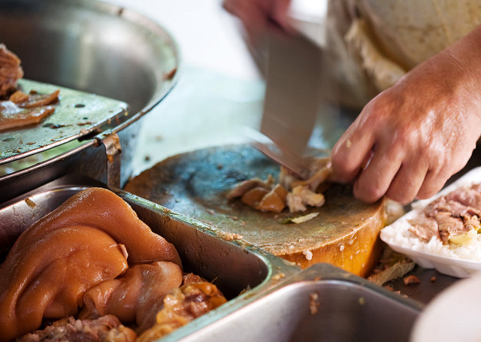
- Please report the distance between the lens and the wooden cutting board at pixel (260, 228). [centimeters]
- 96.8 cm.
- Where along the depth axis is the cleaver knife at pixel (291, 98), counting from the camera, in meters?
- 1.044 m.
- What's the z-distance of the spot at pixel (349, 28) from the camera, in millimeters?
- 1340 mm.
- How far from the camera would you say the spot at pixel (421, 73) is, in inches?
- 38.0 in.
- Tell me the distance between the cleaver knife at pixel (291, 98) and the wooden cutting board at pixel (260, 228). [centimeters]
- 18.0 cm.
